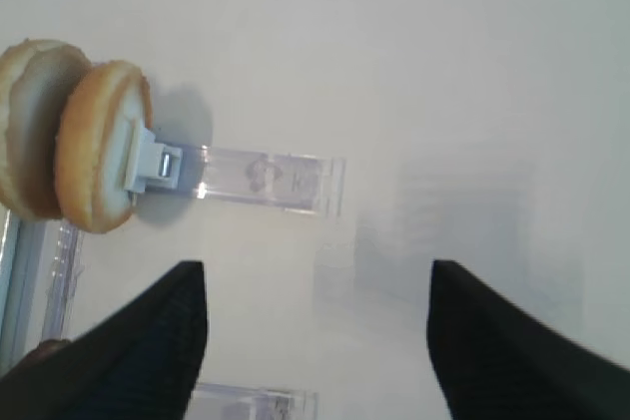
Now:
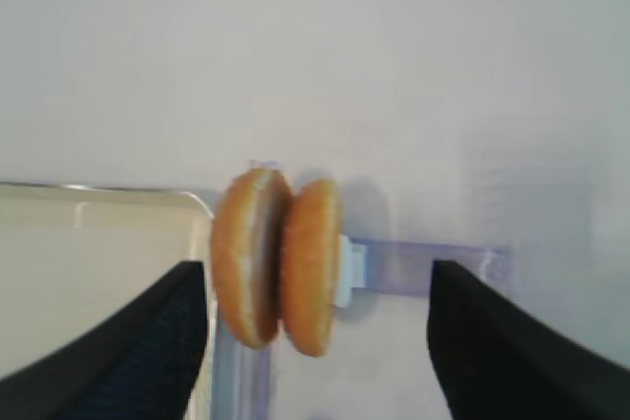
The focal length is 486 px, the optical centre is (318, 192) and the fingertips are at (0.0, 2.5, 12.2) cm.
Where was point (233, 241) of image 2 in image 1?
out of view
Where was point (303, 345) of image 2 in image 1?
[70, 213]
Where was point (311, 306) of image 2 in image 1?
[75, 168]
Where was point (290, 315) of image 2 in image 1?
[57, 180]
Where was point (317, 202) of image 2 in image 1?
[103, 71]
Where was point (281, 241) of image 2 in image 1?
[62, 109]
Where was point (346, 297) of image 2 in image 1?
[134, 180]
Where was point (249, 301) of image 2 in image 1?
[3, 153]
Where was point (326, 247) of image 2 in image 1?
[99, 111]
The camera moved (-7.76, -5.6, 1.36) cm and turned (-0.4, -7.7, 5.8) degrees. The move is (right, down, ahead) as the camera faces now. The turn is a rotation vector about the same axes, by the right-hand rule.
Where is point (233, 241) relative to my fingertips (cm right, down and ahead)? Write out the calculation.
Same point in image 1: out of view, so can't triangulate
Depth ≈ 21.9 cm
Right of the camera = (x - centre x) × depth / focal length = (233 - 318) × 21.9 / 486 = -3.8 cm
Down from the camera = (y - centre y) × depth / focal length = (241 - 192) × 21.9 / 486 = 2.2 cm
From the fingertips = (right, down, depth) - fingertips = (-3.8, 2.2, 21.9) - (0.0, 2.5, 12.2) = (-3.8, -0.3, 9.7) cm
Between the fingers? no
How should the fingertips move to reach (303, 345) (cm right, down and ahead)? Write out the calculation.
Same point in image 1: (70, 213)
Lens distortion: small
With the camera's turn undone = (70, 213) rotated by (0.4, 7.7, -5.8) degrees = (150, 229)
Shift in x = 150 - 303 = -153 px
Pixels from centre = 150 - 318 = -168 px
Depth = (focal length × move right - pixels from centre × move ahead) / shift = (486 × (-7.76) - (-168) × 1.36) / (-153) = (-3771.36 - (-228.48)) / (-153) = -3542.88 / (-153) = 23.2 cm
Right of the camera = (x - centre x) × depth / focal length = (303 - 318) × 23.2 / 486 = -0.7 cm
Down from the camera = (y - centre y) × depth / focal length = (345 - 192) × 23.2 / 486 = 7.3 cm
From the fingertips = (right, down, depth) - fingertips = (-0.7, 7.3, 23.2) - (0.0, 2.5, 12.2) = (-0.7, 4.8, 11.0) cm
Between the fingers? no
